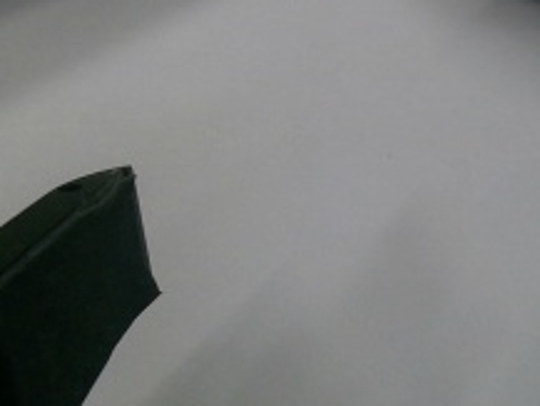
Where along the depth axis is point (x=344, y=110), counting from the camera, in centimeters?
18.5 cm.
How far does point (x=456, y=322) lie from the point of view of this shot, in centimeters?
14.3 cm.
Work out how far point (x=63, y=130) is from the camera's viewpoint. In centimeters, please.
17.2 cm.
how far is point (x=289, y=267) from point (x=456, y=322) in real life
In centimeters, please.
4.9 cm.
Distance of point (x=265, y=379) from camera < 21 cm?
Yep.
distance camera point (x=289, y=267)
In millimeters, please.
150 mm.
